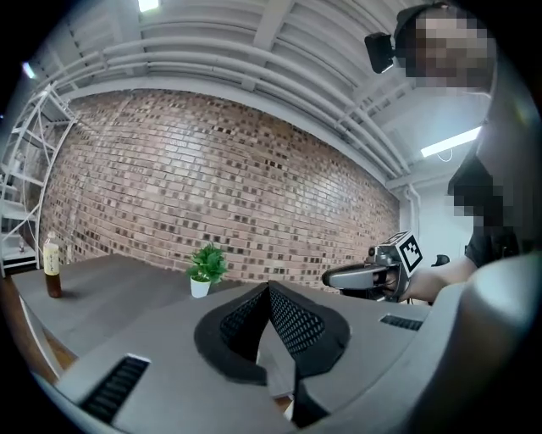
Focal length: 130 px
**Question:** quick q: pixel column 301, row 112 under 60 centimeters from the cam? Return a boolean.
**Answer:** False

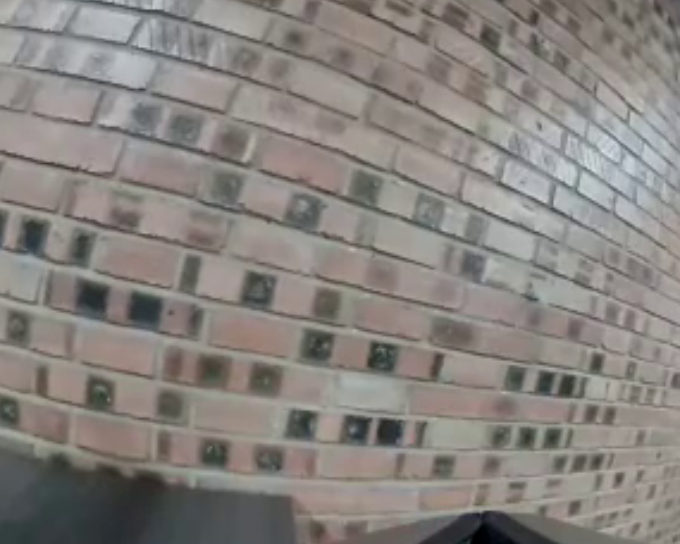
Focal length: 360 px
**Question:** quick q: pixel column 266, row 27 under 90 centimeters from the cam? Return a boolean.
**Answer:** True

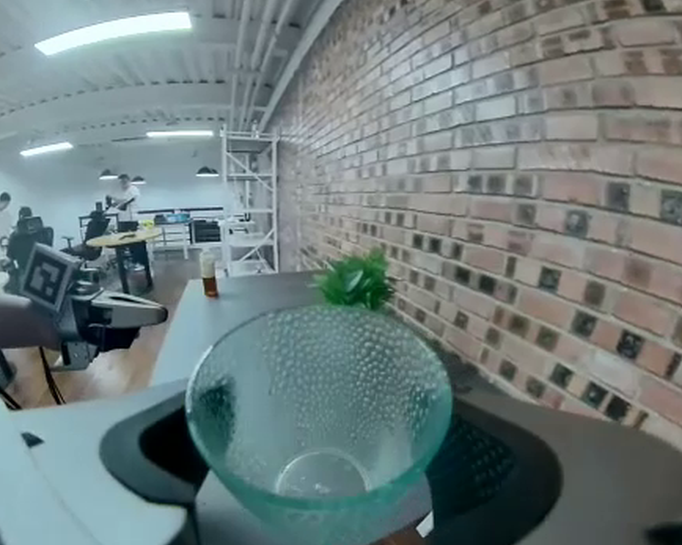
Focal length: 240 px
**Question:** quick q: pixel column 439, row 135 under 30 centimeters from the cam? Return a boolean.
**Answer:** False

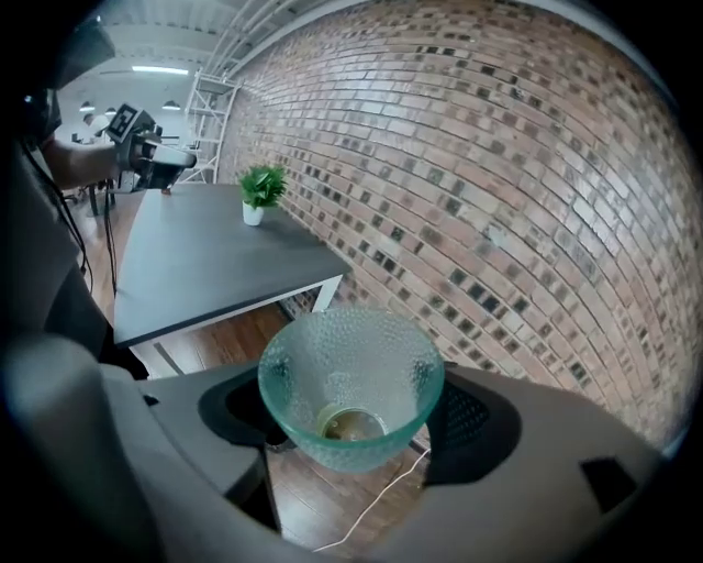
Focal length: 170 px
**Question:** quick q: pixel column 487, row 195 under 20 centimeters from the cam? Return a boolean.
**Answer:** False

